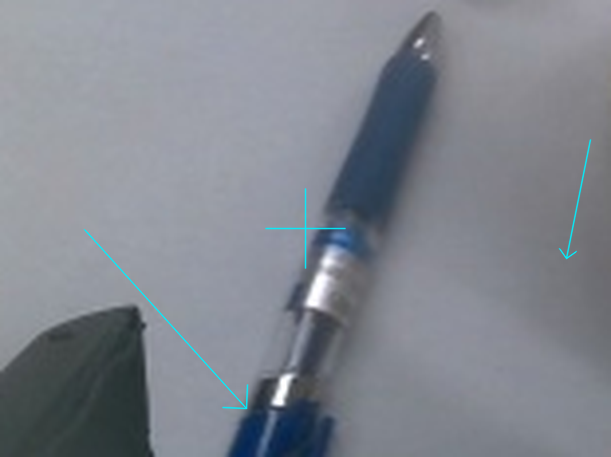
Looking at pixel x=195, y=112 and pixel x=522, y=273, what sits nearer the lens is pixel x=522, y=273.
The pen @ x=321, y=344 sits 142mm from the camera.
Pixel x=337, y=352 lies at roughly 145mm from the camera.
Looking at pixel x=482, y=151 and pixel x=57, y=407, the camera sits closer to pixel x=57, y=407.
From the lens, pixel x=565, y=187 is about 162mm away.
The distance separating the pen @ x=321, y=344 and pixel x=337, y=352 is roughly 5mm.
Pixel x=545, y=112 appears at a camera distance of 172mm.
